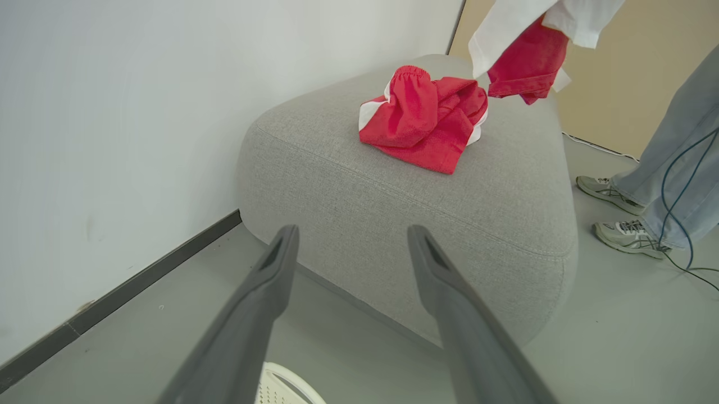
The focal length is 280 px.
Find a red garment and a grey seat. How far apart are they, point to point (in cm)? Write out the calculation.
Red garment: pixel (418, 128), depth ~ 33.6 cm
Grey seat: pixel (321, 183), depth ~ 39.4 cm
Gap in the image plane ~ 14.2 cm
Depth gap = 39.4 - 33.6 = 5.8 cm
Straight-line distance = sqrt(gap in the image plane**2 + depth gap**2) = sqrt(14.2**2 + 5.8**2) = 15.3 cm
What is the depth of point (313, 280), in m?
0.604
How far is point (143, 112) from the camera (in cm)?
38.9
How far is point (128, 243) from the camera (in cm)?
46.3
